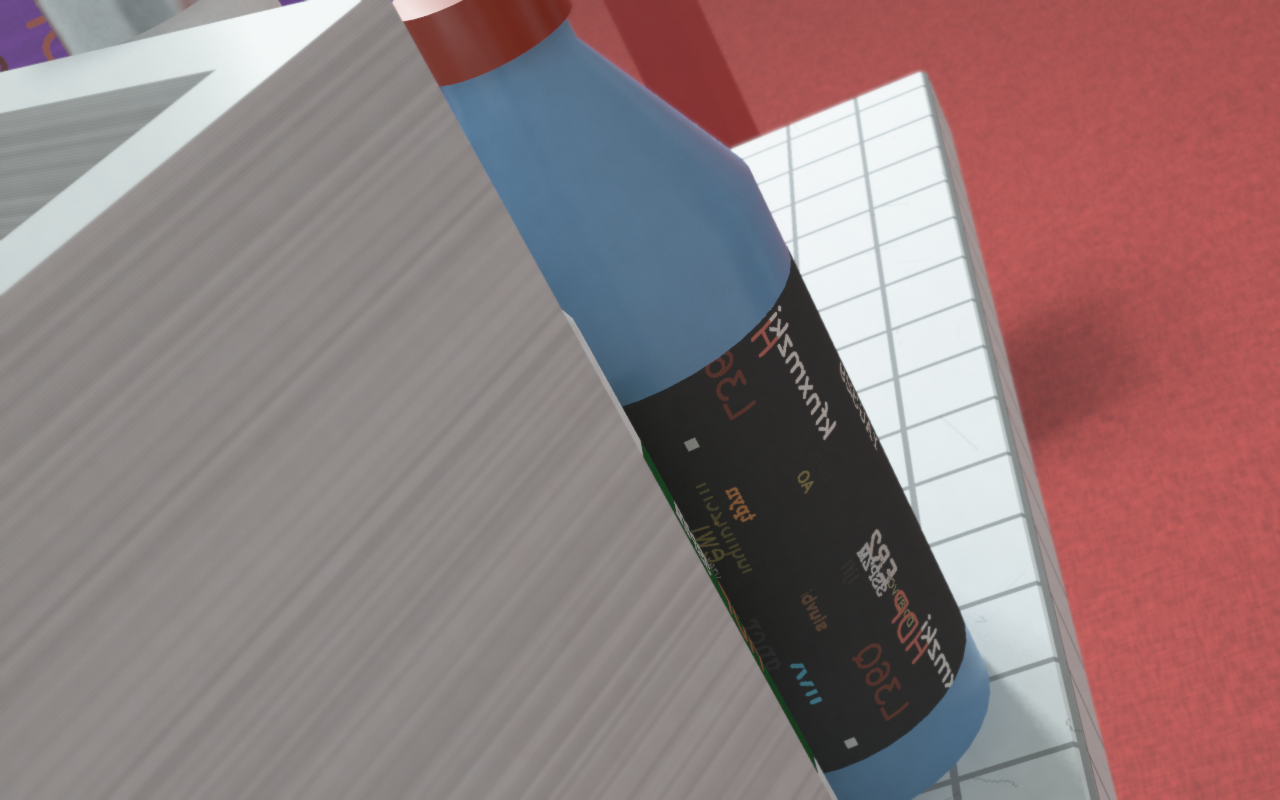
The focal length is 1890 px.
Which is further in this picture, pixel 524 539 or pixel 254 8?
pixel 254 8

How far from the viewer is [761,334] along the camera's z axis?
0.341 metres

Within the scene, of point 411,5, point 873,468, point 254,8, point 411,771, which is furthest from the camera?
point 873,468

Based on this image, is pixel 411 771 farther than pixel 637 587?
No

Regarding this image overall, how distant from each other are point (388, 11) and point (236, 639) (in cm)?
6.5

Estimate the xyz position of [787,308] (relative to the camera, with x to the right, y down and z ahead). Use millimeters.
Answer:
(27, -17, 347)

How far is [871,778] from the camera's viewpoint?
0.381 metres

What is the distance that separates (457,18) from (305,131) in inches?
5.36

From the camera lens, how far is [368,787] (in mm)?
192

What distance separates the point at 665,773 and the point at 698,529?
127 millimetres

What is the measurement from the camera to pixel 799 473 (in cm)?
35.1

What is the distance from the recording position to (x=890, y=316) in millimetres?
550

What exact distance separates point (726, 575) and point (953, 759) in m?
0.071

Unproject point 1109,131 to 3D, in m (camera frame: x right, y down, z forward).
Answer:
(0.573, -0.328, 2.304)

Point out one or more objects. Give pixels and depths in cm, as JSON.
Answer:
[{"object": "bottle", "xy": [722, 386], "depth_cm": 33.8}]

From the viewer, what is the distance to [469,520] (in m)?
0.202

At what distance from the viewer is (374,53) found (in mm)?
192

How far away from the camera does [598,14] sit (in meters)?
3.603
